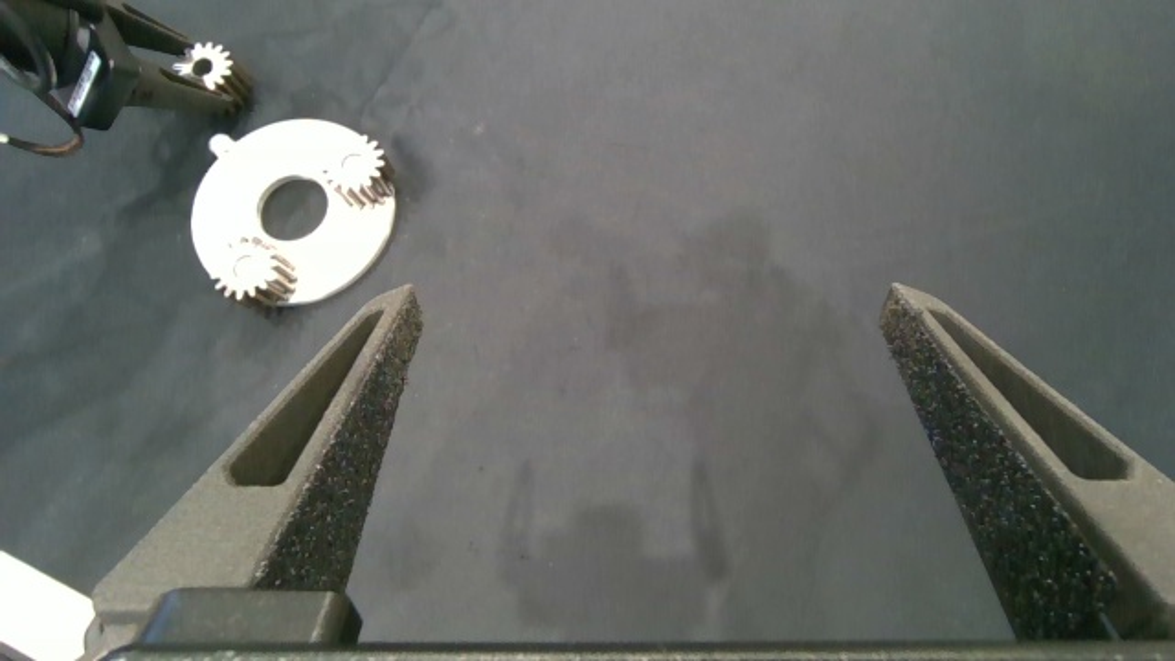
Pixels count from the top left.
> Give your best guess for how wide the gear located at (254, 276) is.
3.9 cm.
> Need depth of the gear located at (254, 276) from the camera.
40.0 cm.
